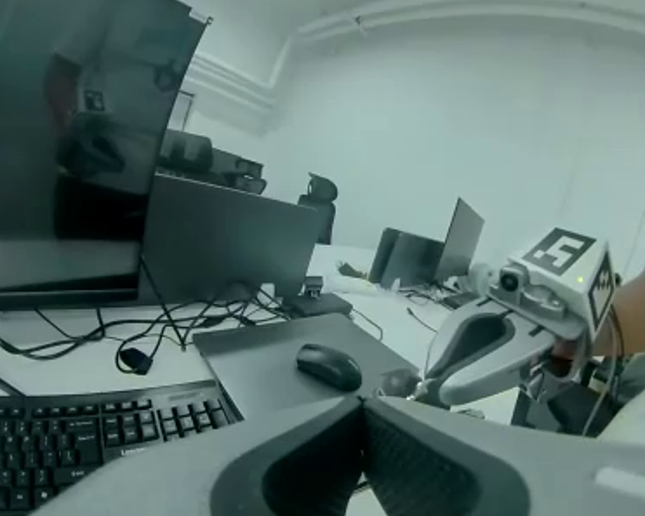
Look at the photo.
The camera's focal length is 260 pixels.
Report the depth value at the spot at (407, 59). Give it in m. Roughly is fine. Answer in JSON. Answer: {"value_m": 2.1}
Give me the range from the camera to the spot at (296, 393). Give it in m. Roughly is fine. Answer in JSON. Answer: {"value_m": 0.4}
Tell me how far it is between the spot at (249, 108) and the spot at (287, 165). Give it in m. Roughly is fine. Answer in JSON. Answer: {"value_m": 1.0}
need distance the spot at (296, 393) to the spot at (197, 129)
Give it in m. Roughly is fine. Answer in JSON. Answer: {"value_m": 3.6}
